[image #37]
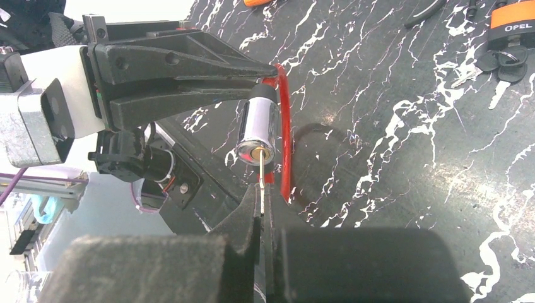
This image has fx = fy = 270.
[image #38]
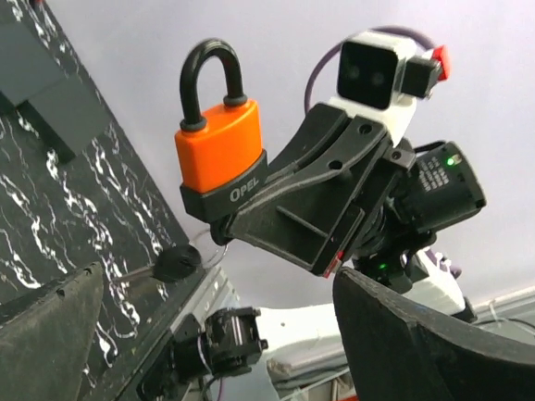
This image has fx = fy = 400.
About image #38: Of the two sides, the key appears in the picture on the left.
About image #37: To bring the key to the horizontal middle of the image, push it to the left.
